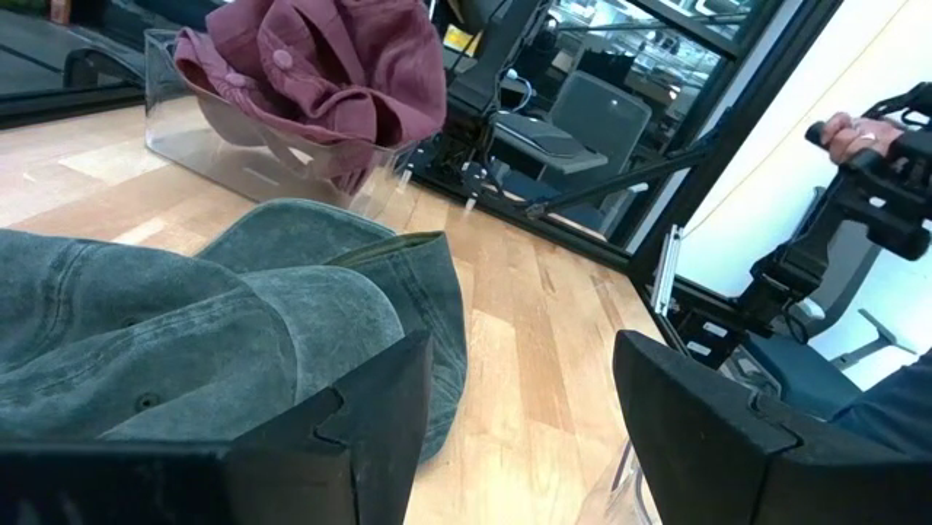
Question: Taking the top-left corner as the origin, which would have the minimum y pixel coordinate, the grey hat at (169,347) or the top button at (283,59)?
A) the top button
B) the grey hat
Answer: A

Question: Suppose the image is a map with north at the top. Is the maroon hat at (325,66) north of the grey hat at (169,347)?
A) no
B) yes
Answer: B

Question: If this photo were mirrored left to right, would the grey hat at (169,347) end up on the left half?
A) yes
B) no
Answer: B

Question: Going by the picture, should the maroon hat at (325,66) be shifted left or right to make it less off-centre?
A) left
B) right
Answer: B

Question: Compared with panning left, does panning the camera right carry less or more chance of the top button at (283,59) blocking the middle of the view?
A) more
B) less
Answer: B

